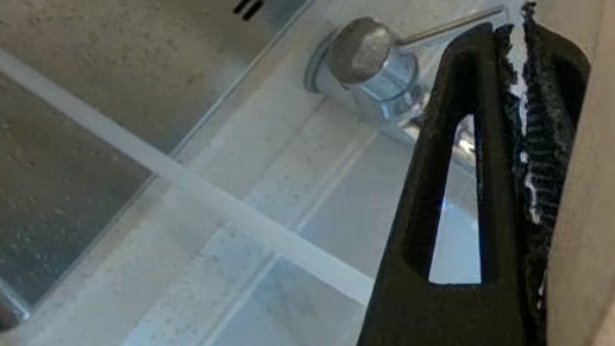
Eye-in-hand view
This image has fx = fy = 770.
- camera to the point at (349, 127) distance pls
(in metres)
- Looks like 0.562 m.
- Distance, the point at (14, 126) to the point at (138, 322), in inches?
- 5.9 in
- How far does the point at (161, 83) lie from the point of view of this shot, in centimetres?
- It's 51.3 cm away.
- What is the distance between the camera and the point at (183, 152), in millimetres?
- It's about 496 mm away.
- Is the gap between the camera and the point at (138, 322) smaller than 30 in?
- Yes.
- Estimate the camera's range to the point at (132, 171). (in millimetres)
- 501 mm from the camera.
